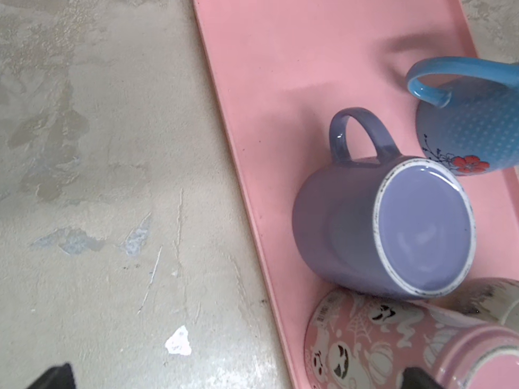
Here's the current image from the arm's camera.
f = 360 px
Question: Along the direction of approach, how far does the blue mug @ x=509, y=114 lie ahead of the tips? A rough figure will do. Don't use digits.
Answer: Seventeen centimetres

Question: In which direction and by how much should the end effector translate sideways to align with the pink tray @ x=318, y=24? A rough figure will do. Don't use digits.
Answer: Right: eight centimetres

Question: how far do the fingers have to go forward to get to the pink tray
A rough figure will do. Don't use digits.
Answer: Twenty-six centimetres

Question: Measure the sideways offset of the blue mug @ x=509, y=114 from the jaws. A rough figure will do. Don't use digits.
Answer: Right: twenty centimetres

